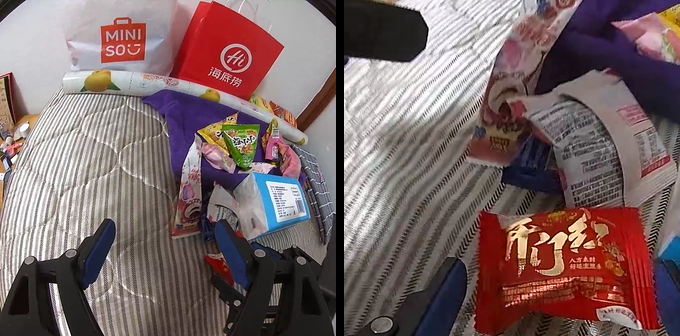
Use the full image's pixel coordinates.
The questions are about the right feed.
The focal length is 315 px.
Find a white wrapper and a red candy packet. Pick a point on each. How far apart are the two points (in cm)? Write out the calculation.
White wrapper: at (599, 141), depth ≈ 12.9 cm
Red candy packet: at (568, 268), depth ≈ 10.6 cm
Difference across the image ≈ 4.9 cm
Depth difference = 12.9 - 10.6 = 2.3 cm
Total distance = √(difference across the image² + depth difference²) = √(4.9² + 2.3²) = 5.4 cm
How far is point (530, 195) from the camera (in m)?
0.16
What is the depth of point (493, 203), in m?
0.15
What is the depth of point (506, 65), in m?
0.15
